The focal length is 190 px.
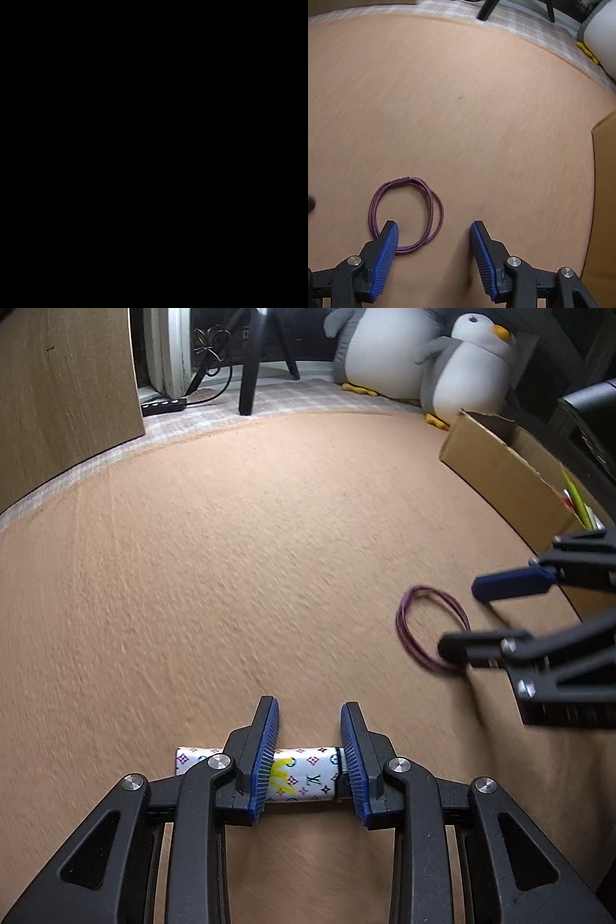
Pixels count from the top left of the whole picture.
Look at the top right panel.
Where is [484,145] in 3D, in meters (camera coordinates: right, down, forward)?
(0.019, -0.007, 0.153)

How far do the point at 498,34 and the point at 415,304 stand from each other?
315 millimetres

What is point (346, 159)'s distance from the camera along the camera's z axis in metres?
0.131

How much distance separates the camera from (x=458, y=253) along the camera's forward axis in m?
0.120

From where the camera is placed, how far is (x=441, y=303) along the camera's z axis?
0.104 m

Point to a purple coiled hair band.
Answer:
[407,213]

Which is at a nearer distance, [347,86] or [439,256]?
[439,256]

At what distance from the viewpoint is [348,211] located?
0.117 m

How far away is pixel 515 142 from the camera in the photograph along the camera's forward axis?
159mm

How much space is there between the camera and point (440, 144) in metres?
0.147

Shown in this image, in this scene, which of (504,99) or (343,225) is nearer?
(343,225)

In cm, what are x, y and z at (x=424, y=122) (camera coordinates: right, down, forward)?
(-3.1, -2.7, 15.2)

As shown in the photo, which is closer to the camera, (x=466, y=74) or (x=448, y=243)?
(x=448, y=243)

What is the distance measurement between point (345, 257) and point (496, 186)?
13.2 centimetres

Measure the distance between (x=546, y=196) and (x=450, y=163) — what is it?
0.087 metres

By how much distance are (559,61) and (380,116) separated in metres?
0.252

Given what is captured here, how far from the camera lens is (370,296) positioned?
0.163ft

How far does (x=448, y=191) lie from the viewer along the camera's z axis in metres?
0.135
